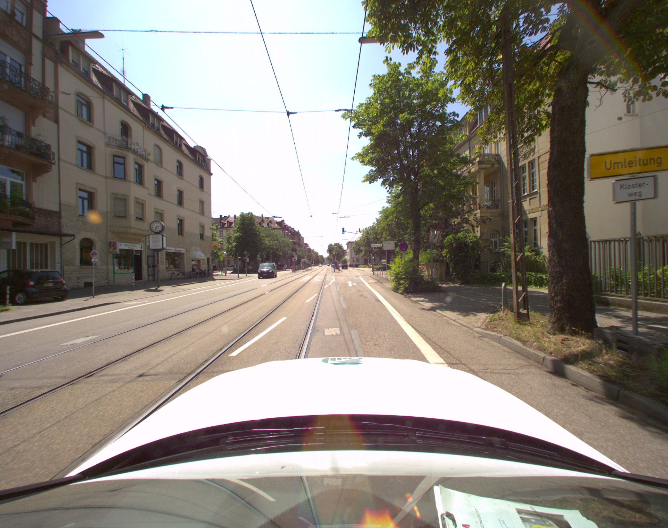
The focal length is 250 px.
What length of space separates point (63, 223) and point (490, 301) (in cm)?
2536

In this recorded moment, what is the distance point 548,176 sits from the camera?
488 cm

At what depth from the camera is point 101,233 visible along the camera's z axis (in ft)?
63.6

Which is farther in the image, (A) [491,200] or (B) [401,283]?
(A) [491,200]

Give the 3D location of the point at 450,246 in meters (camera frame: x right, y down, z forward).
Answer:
(7.11, -0.97, 15.85)

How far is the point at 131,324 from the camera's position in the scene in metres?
6.91

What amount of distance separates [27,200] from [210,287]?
11.3 m

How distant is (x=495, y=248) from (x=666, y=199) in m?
9.11

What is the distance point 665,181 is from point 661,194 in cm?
70

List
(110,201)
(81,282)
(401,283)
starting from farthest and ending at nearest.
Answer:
(110,201) → (81,282) → (401,283)

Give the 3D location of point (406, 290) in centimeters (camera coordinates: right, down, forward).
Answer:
(359, 146, 1324)

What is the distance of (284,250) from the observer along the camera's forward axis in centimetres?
7775

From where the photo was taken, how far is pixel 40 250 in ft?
50.7

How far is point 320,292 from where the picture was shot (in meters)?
13.7

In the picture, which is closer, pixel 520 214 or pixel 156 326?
pixel 520 214

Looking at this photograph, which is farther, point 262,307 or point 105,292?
point 105,292

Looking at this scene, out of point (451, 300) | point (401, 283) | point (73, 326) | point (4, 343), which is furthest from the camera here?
point (401, 283)

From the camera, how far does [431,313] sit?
25.9ft

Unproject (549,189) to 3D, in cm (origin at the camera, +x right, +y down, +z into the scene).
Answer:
(405, -137, 479)

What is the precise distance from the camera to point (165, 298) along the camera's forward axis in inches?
527

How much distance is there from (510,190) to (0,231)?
23228 millimetres

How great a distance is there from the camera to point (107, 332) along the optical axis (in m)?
6.05

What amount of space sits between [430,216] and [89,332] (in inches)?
779
